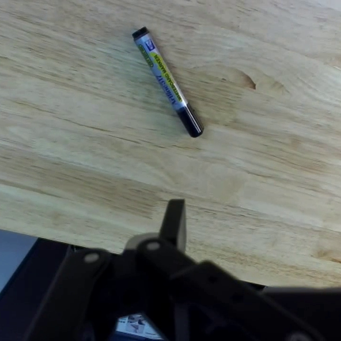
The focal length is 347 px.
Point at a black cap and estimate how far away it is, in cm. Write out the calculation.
Location: (190, 121)
Edge pixels: (183, 107), (199, 135)
Span in pixels = √((199 - 183)² + (135 - 107)²) = 32 px
Actual span ≈ 3.7 cm
Depth = focal length × actual span / span in pixels = 347 × 3.7 / 32 = 40.1 cm
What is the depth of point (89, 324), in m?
0.086
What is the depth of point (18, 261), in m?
1.082
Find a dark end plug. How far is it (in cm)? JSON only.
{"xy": [140, 33], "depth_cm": 35.1}
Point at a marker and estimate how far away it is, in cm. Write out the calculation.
Location: (168, 81)
Edge pixels: (137, 29), (198, 136)
Span in pixels = √((198 - 137)² + (136 - 29)²) = 123 px
Actual span ≈ 12.8 cm
Depth = focal length × actual span / span in pixels = 347 × 12.8 / 123 = 36.1 cm
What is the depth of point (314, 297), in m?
0.094
